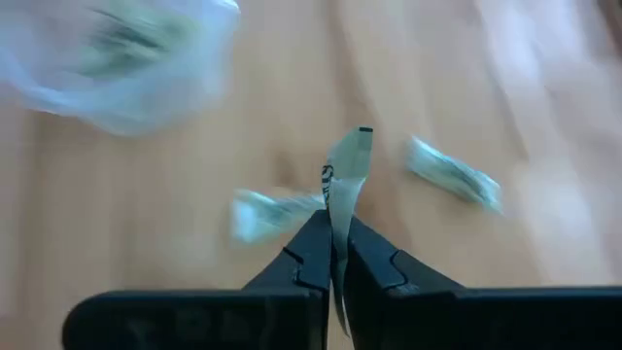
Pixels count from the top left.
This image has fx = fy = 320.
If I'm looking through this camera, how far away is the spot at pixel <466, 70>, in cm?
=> 20.8 centimeters
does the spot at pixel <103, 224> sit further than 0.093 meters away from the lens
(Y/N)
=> Y
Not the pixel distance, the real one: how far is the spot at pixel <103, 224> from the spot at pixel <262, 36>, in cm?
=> 13.5 centimeters
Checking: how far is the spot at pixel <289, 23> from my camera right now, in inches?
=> 7.8 inches
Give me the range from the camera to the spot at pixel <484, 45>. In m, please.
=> 0.216 meters
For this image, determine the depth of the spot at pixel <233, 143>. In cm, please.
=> 17.1 centimeters
